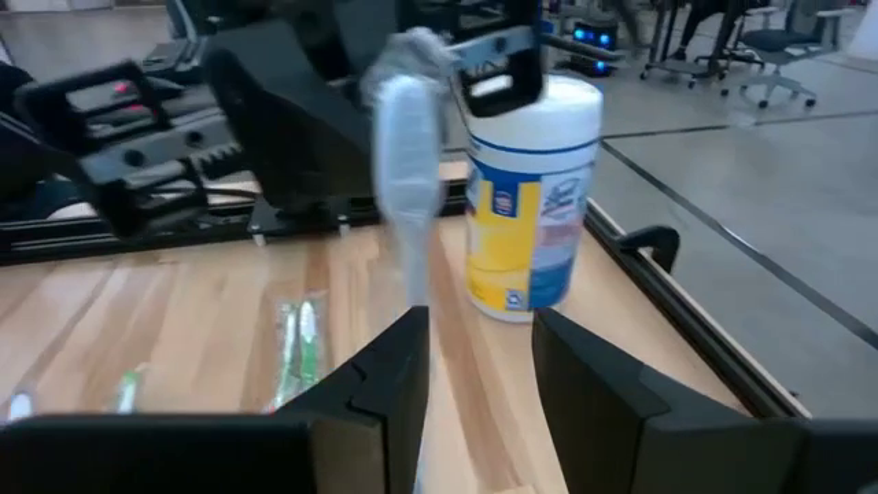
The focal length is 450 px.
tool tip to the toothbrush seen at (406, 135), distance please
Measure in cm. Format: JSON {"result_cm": 4.8}
